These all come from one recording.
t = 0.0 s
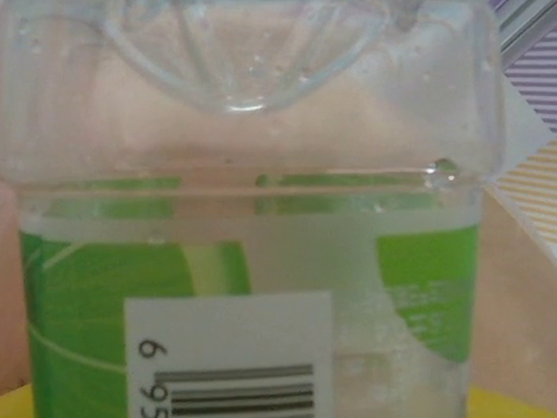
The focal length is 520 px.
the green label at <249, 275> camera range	5 cm
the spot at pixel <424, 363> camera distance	6 cm
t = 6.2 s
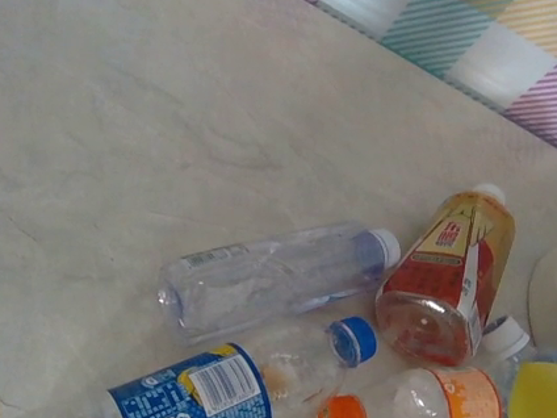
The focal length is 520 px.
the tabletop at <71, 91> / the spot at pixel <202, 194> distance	13 cm
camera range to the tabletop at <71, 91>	40 cm
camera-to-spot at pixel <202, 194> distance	40 cm
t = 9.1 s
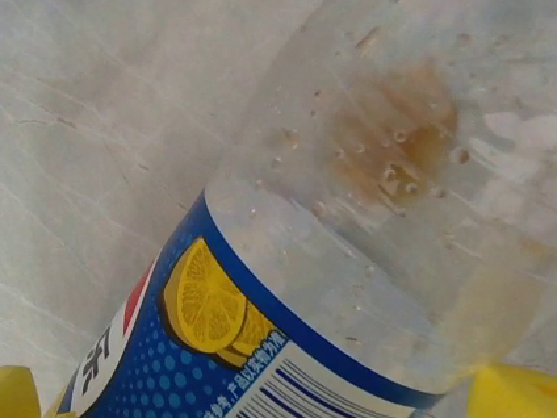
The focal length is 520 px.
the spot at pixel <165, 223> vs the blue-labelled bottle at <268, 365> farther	the spot at pixel <165, 223>
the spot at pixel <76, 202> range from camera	14 cm
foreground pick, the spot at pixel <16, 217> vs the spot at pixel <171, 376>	the spot at pixel <171, 376>
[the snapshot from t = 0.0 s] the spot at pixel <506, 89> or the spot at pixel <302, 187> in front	the spot at pixel <302, 187>
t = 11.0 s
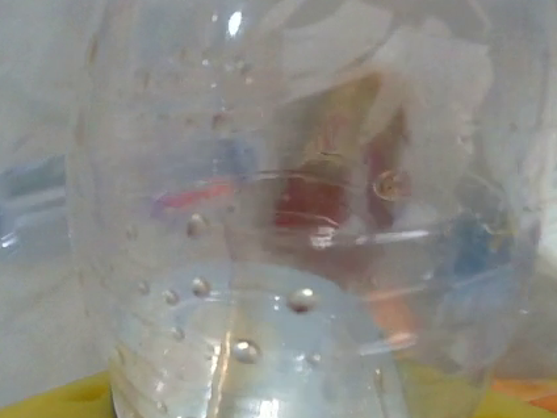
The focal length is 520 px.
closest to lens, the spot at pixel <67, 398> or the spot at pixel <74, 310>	the spot at pixel <67, 398>
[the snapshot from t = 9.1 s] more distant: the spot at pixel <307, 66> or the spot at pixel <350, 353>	the spot at pixel <307, 66>
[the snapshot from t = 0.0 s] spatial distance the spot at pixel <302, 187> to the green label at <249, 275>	1 cm
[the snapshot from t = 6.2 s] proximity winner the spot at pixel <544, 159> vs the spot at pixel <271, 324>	the spot at pixel <271, 324>
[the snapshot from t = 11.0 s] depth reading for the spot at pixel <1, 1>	36 cm
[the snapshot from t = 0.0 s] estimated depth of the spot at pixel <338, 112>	6 cm
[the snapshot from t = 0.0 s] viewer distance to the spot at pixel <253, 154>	6 cm
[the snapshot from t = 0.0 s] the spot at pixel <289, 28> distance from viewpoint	6 cm
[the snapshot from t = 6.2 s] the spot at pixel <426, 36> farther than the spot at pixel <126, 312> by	26 cm
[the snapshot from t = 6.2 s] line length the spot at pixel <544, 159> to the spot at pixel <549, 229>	10 cm
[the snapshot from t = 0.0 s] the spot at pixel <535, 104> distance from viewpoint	54 cm
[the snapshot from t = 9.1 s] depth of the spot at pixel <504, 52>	11 cm
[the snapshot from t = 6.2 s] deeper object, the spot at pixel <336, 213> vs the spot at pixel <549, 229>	the spot at pixel <549, 229>
